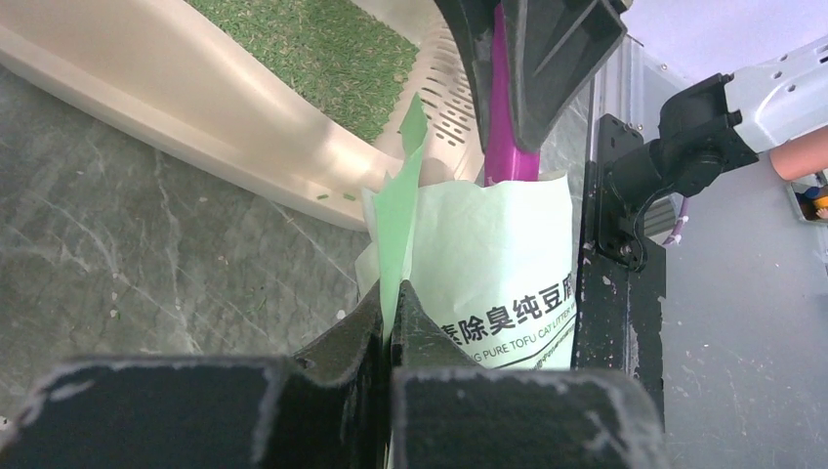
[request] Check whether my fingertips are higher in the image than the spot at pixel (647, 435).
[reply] Yes.
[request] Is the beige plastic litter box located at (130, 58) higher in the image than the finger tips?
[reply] Yes.
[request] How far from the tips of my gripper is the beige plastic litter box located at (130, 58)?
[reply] About 18.0 cm.
